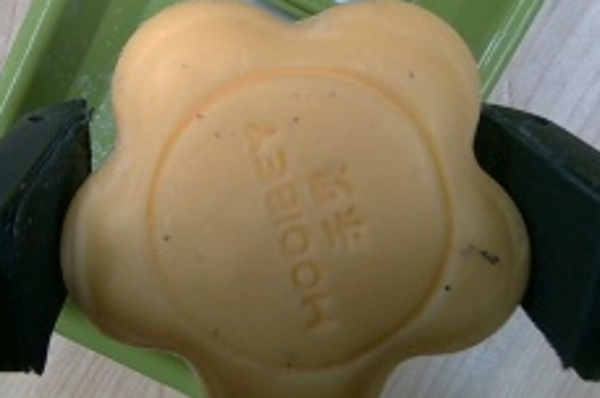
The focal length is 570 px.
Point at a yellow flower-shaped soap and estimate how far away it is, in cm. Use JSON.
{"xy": [294, 242], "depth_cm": 6.4}
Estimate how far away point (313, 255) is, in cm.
6.4
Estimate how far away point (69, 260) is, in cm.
7.0
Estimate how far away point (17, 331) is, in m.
0.067
